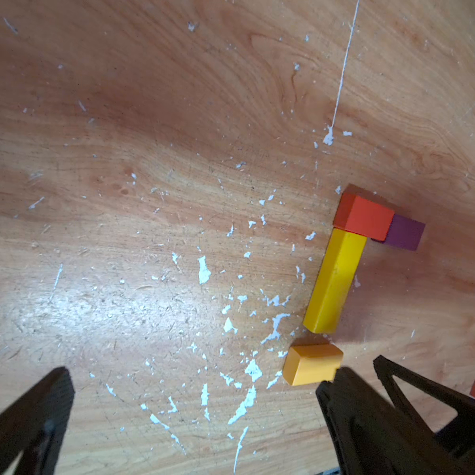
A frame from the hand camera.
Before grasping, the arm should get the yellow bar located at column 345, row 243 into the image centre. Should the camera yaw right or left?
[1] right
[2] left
[1] right
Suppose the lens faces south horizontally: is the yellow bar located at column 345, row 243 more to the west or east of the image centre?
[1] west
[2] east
[1] west
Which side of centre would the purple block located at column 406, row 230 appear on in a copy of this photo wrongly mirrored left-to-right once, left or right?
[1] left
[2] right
[1] left
